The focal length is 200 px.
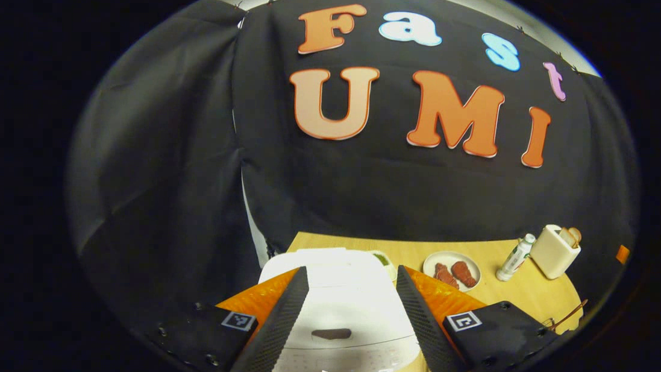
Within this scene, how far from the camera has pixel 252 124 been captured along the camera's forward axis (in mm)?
730

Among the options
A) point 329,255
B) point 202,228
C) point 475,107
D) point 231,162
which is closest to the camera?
point 329,255

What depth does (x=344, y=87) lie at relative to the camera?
563 millimetres

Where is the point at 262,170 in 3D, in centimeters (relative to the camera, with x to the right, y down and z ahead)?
(-31.1, -7.8, 83.6)

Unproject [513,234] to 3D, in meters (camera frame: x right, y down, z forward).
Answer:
(0.864, 0.259, 0.579)

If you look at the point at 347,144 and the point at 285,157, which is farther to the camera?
the point at 285,157

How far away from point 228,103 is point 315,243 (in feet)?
2.450

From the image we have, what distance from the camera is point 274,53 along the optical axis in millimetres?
583

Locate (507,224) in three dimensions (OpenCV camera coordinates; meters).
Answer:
(0.790, 0.194, 0.575)

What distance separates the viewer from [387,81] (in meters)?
0.517

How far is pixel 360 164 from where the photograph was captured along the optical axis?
0.667 meters

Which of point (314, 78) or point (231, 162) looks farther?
point (231, 162)

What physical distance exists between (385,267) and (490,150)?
59.1cm

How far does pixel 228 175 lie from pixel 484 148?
1.035 m

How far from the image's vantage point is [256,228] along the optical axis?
1001 millimetres

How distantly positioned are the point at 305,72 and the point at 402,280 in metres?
0.716

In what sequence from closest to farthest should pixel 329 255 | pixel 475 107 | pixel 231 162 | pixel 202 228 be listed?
pixel 329 255 → pixel 475 107 → pixel 202 228 → pixel 231 162

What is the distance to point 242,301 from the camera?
9.0 cm

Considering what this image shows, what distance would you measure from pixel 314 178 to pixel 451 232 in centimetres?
62.5

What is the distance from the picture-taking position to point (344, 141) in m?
0.649

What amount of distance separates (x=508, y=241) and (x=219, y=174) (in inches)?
51.73

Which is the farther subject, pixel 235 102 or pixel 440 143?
pixel 235 102

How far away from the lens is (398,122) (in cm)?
56.6
